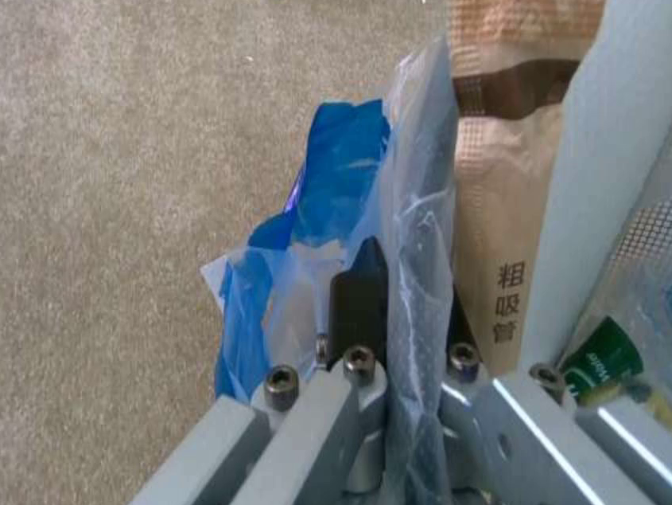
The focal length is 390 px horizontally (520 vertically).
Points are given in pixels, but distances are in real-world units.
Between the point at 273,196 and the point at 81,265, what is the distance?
0.605ft

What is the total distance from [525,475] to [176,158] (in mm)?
409

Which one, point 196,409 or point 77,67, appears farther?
point 77,67

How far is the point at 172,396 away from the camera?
334 millimetres

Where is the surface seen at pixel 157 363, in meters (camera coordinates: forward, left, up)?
(0.340, 0.155, -0.073)

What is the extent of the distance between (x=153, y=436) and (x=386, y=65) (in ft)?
1.44

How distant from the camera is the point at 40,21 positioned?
437mm

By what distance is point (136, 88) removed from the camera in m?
0.43

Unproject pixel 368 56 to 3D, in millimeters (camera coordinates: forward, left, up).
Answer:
(537, -45, 201)

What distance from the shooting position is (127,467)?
30.8 centimetres

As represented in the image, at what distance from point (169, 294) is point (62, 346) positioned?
8.9cm

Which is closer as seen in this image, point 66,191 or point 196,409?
point 196,409

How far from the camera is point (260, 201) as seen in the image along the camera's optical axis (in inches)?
16.46

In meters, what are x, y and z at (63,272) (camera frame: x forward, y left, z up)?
(0.348, 0.242, -0.013)

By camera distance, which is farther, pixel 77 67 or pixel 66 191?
pixel 77 67

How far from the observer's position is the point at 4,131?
1.252 ft

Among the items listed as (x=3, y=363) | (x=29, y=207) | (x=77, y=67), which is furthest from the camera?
(x=77, y=67)

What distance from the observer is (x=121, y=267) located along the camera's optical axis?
361mm

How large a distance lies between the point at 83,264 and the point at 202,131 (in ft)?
0.51

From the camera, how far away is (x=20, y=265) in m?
0.34

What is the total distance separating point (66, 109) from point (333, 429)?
17.62 inches

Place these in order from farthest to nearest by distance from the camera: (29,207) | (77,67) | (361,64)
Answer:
(361,64) → (77,67) → (29,207)

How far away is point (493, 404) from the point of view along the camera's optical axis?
0.09 metres
